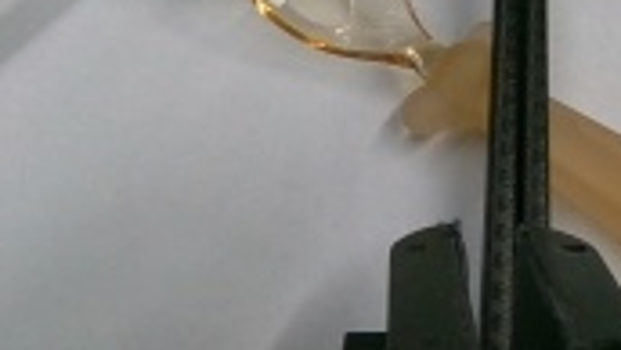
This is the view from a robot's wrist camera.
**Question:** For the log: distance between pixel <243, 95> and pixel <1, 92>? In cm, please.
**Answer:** 4.4

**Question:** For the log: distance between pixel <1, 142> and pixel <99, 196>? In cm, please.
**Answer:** 2.1

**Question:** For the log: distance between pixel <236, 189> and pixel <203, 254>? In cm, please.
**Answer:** 1.4

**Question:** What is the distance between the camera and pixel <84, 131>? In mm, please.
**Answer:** 150

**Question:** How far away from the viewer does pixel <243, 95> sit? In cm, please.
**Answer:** 15.4

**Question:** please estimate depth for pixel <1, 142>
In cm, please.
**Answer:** 14.8

